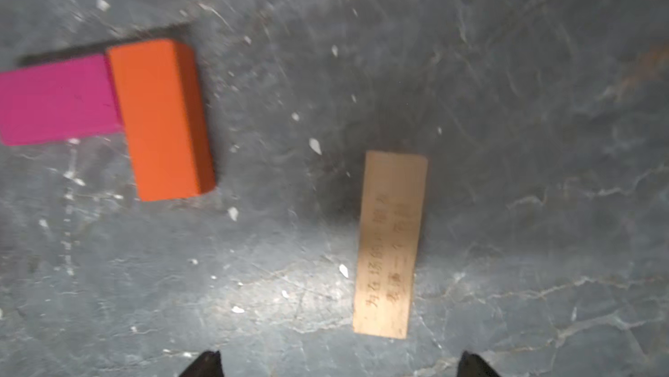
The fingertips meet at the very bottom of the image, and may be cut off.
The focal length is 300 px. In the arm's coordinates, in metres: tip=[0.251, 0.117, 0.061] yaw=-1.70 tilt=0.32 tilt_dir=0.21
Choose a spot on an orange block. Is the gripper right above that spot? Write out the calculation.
Orange block: pixel (153, 67)
Going straight down, the gripper lands at: (356, 298)
Error right in the image: about -0.086 m
Error up in the image: about 0.092 m
Image right, in the arm's axes = (cos(yaw), sin(yaw)) = (cos(-1.70), sin(-1.70)) = (-0.129, -0.992)
Image up, in the arm's axes = (-sin(yaw), cos(yaw)) = (0.992, -0.129)
Move = error right * image right + error up * image up = -0.086 * (-0.129, -0.992) + 0.092 * (0.992, -0.129) = (0.102, 0.073) m
New position = tip + move = (0.251, 0.117) + (0.102, 0.073) = (0.353, 0.190) m
Length of the move = sqrt(0.102^2 + 0.073^2) = 0.125 m
Lined up (within 0.02 m)? 0.125 >= 0.02, so no
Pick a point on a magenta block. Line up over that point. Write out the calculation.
Magenta block: pixel (50, 103)
Going straight down, the gripper lands at: (356, 298)
Error right in the image: about -0.135 m
Error up in the image: about 0.078 m
Image right, in the arm's axes = (cos(yaw), sin(yaw)) = (cos(-1.70), sin(-1.70)) = (-0.129, -0.992)
Image up, in the arm's axes = (-sin(yaw), cos(yaw)) = (0.992, -0.129)
Move = error right * image right + error up * image up = -0.135 * (-0.129, -0.992) + 0.078 * (0.992, -0.129) = (0.095, 0.124) m
New position = tip + move = (0.251, 0.117) + (0.095, 0.124) = (0.346, 0.241) m
Length of the move = sqrt(0.095^2 + 0.124^2) = 0.156 m
Lined up before moving (within 0.02 m)? 0.156 >= 0.02, so no
